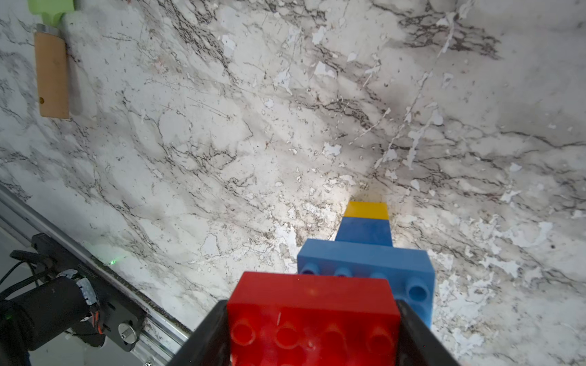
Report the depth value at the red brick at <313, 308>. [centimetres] Maybe 7.3 cm.
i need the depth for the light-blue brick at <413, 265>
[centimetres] It's roughly 10.8 cm from the lens.
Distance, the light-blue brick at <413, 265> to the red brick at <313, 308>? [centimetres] 6.2 cm
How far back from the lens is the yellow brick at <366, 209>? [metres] Depth: 0.181 m.
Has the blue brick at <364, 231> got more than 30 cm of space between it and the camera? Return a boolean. false
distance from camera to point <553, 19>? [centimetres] I'd say 13.4 cm.
